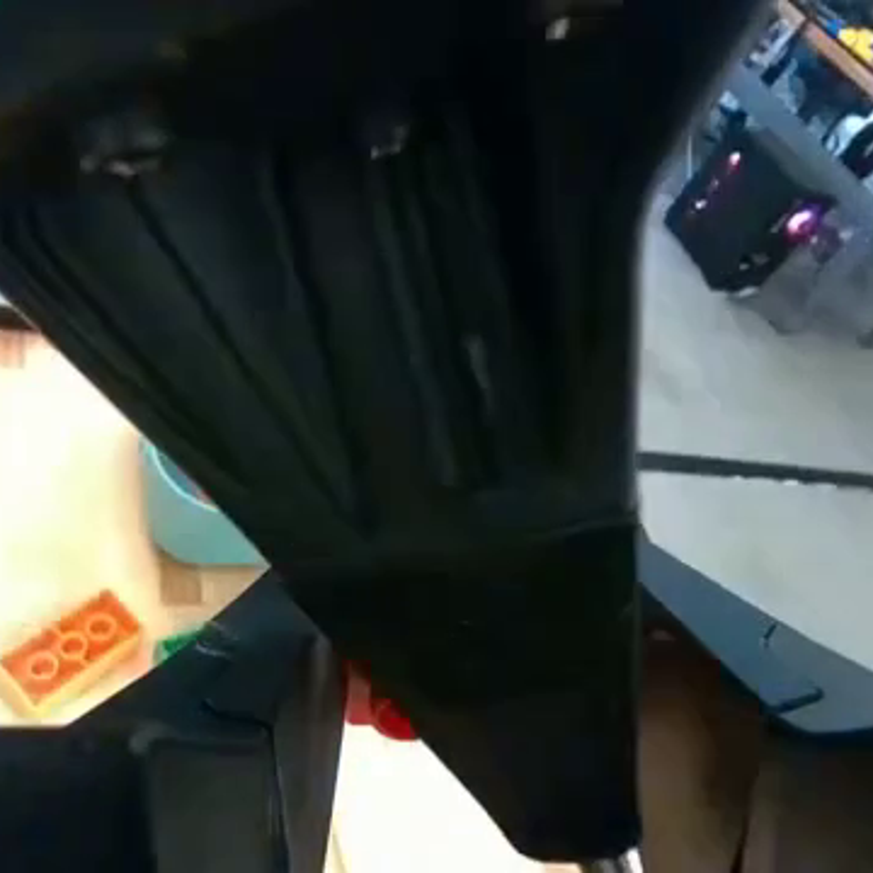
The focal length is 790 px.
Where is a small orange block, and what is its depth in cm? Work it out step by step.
Pixel: (52, 668)
Edge pixels: (47, 625), (87, 686)
Apparent size = √((87 - 47)² + (686 - 625)²) = 73 px
Real size ≈ 3.5 cm
Depth = focal length · real size / apparent size = 790 · 3.5 / 73 = 37.9 cm
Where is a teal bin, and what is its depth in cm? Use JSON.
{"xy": [197, 534], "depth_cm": 42.4}
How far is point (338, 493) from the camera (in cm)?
6.1
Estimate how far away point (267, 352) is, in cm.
5.5
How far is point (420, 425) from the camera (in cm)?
5.8
